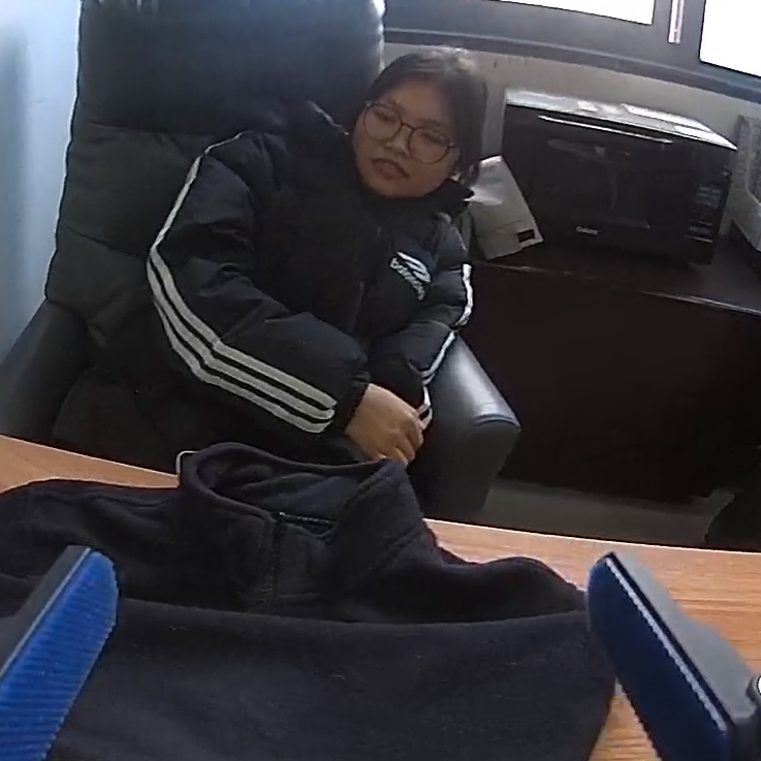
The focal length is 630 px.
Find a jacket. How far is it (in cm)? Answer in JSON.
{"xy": [302, 289], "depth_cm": 81.1}
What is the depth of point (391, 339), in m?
0.82
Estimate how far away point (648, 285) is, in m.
1.18
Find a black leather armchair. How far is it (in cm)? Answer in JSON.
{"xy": [169, 51], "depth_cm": 89.4}
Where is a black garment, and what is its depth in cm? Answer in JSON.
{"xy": [324, 746], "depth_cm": 30.6}
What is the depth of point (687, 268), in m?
1.26
